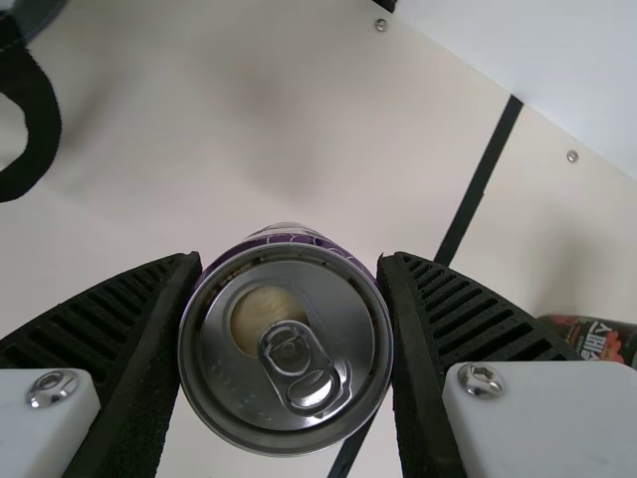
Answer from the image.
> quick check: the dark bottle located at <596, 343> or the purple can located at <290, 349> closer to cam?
The purple can
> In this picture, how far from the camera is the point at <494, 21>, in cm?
35.0 cm
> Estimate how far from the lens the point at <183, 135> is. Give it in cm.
35.2 cm
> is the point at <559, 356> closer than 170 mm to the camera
Yes
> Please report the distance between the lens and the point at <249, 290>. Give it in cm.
9.9 cm
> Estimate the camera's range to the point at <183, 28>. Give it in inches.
14.1 in
